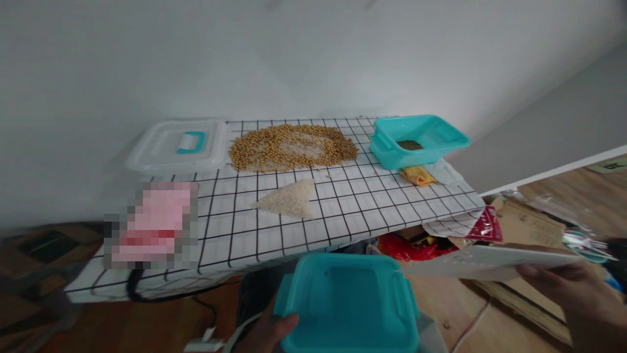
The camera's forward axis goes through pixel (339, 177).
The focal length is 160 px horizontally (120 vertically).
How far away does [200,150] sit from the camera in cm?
32.4

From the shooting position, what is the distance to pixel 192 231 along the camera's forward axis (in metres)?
0.27

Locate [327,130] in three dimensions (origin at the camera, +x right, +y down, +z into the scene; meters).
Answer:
(-0.035, -0.180, 0.444)

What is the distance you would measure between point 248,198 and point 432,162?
1.457ft

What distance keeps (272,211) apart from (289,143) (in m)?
0.20

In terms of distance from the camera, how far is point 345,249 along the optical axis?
44.1cm

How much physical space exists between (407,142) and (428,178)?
17.0cm

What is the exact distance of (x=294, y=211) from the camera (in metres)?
0.28

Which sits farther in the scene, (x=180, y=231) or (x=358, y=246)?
(x=358, y=246)

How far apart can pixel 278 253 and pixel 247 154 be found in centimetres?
26.7

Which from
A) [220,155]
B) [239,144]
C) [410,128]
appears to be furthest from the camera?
[410,128]

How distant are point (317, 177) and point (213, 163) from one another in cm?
21.5

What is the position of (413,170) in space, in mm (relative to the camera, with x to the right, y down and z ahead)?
(181, -24, 379)

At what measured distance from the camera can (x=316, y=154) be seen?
368 mm

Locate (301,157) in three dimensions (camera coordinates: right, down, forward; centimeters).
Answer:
(-8.7, -6.2, 35.8)

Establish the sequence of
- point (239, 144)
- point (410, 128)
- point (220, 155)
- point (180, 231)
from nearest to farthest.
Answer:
point (180, 231) < point (220, 155) < point (239, 144) < point (410, 128)

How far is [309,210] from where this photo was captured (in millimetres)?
294

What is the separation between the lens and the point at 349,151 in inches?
15.55

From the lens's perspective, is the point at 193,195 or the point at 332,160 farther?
the point at 332,160

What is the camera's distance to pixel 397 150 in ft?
1.01

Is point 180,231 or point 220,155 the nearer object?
point 180,231

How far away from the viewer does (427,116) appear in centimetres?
39.5

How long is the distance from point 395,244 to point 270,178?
2.898ft
